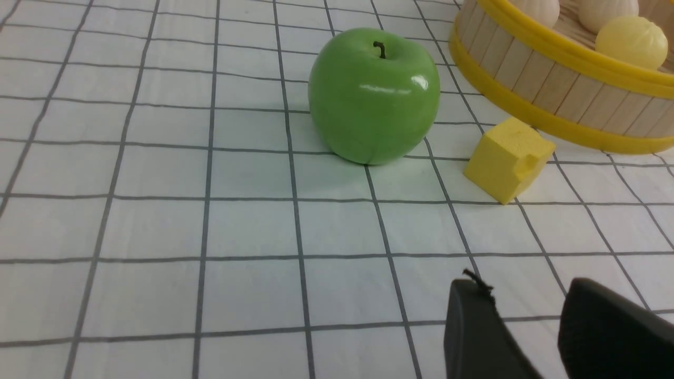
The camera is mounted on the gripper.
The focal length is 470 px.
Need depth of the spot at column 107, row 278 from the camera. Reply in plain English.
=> In this image, the depth of the spot at column 107, row 278 is roughly 0.220 metres.
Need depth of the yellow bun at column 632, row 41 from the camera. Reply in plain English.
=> In this image, the depth of the yellow bun at column 632, row 41 is roughly 0.378 metres.
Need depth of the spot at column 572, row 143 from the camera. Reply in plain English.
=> In this image, the depth of the spot at column 572, row 143 is roughly 0.371 metres.
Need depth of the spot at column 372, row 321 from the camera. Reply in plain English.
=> In this image, the depth of the spot at column 372, row 321 is roughly 0.232 metres.
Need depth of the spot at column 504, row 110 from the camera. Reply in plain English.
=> In this image, the depth of the spot at column 504, row 110 is roughly 0.383 metres.
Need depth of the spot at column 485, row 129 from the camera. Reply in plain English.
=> In this image, the depth of the spot at column 485, row 129 is roughly 0.362 metres.
